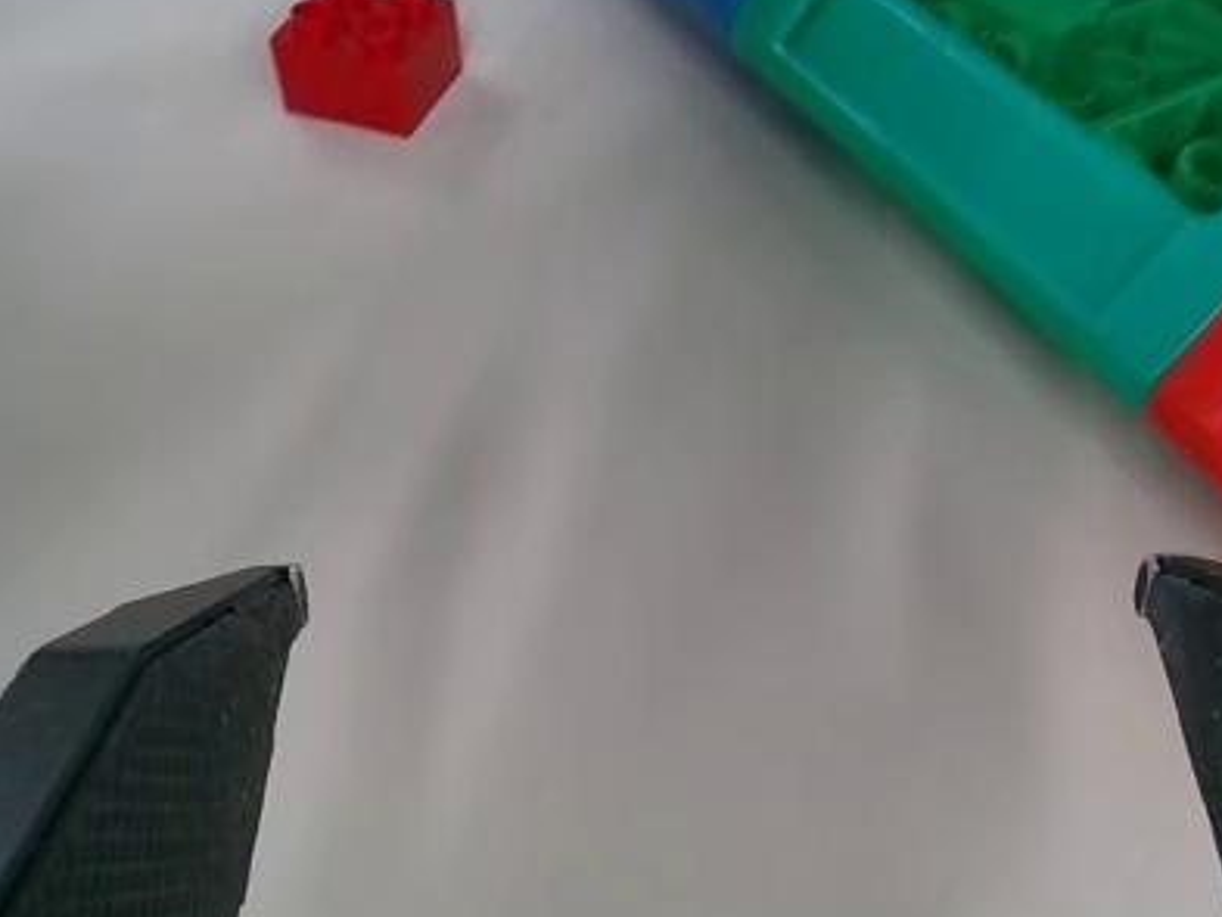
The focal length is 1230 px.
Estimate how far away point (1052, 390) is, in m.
0.222
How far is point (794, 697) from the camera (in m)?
0.182
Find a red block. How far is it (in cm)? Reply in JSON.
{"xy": [365, 54], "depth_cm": 25.9}
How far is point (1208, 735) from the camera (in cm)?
9.2
